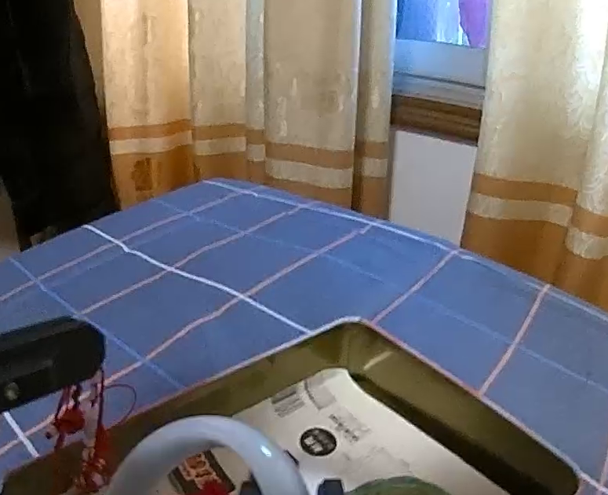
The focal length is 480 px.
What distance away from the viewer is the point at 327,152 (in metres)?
0.795

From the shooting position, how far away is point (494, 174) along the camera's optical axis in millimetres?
692

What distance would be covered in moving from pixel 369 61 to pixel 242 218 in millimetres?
438

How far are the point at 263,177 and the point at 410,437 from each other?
73.1cm

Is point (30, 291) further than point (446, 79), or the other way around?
point (446, 79)

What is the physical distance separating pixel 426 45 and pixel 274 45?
0.984 ft

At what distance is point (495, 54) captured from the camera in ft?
2.052

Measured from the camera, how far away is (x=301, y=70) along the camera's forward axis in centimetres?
76.4

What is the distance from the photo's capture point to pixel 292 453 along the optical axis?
22.2cm

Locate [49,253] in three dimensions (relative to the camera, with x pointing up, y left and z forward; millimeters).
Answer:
(6, 251, 436)

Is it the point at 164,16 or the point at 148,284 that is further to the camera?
the point at 164,16

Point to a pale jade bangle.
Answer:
[191, 446]

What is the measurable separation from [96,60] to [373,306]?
1048mm

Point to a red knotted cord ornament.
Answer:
(95, 467)

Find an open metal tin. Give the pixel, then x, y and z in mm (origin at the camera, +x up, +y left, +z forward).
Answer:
(559, 482), at (-92, -111, 165)

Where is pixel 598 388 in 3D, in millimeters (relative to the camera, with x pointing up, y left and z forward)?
(-83, -203, 274)

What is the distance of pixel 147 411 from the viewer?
18.9 centimetres

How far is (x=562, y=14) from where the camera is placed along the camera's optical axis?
0.575 meters

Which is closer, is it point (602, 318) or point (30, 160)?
point (602, 318)

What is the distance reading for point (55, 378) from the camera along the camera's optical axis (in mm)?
118
